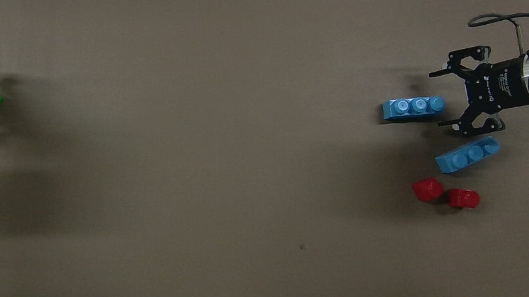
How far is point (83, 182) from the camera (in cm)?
84.8
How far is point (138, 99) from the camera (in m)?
0.867
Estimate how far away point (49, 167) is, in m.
0.849
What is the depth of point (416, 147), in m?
0.852
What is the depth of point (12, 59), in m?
0.873
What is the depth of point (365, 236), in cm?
83.7
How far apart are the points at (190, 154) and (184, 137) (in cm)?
3.5
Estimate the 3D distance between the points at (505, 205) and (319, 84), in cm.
40.4
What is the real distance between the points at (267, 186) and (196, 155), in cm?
14.2
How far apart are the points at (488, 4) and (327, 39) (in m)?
0.318
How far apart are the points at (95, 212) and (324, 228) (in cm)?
42.0
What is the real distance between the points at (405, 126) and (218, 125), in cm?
35.0
